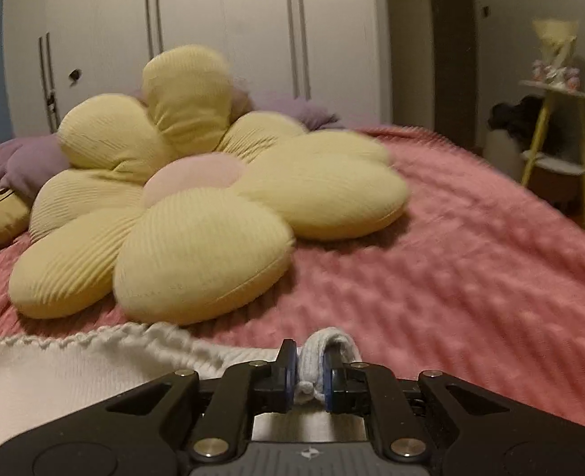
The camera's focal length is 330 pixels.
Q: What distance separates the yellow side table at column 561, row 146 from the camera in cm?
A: 149.4 centimetres.
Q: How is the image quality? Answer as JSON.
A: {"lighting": "dim indoor light", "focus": "soft, with a blurry background"}
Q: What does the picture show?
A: A black gripper is at a white cloth on a bed with a pink cover and a yellow flower-shaped cushion.
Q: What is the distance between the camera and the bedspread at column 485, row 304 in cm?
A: 19.9 centimetres.
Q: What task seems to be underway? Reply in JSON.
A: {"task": "handling a white cloth on a bed"}
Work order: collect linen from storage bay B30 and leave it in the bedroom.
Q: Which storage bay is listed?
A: The storage bay listed is B30.
